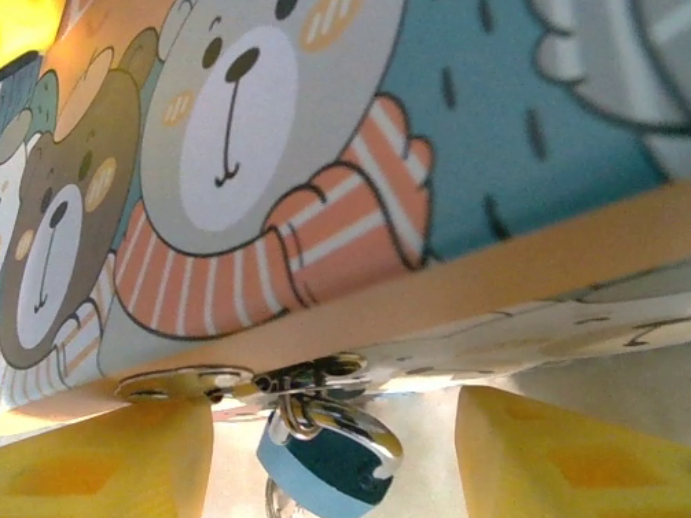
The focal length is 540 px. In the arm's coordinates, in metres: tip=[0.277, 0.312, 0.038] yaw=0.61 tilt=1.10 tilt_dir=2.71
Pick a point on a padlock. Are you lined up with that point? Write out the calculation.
Padlock: pixel (329, 467)
Going straight down, the gripper lands at: (334, 413)
Gap right in the picture ≈ -0.009 m
Gap up in the picture ≈ -0.009 m
Picture right, in the arm's axes = (cos(yaw), sin(yaw)) = (cos(0.61), sin(0.61)) = (0.820, 0.573)
Picture up, in the arm's axes = (-sin(yaw), cos(yaw)) = (-0.573, 0.820)
Move = gap right · picture right + gap up · picture up = -0.009 · (0.820, 0.573) + (-0.009) · (-0.573, 0.820) = (-0.002, -0.013) m
Target = tip + move = (0.277, 0.312) + (-0.002, -0.013) = (0.275, 0.299) m
Length of the move = √((-0.002)² + (-0.013)²) = 0.013 m
Lined up (within 0.02 m)? 0.013 < 0.02, so yes
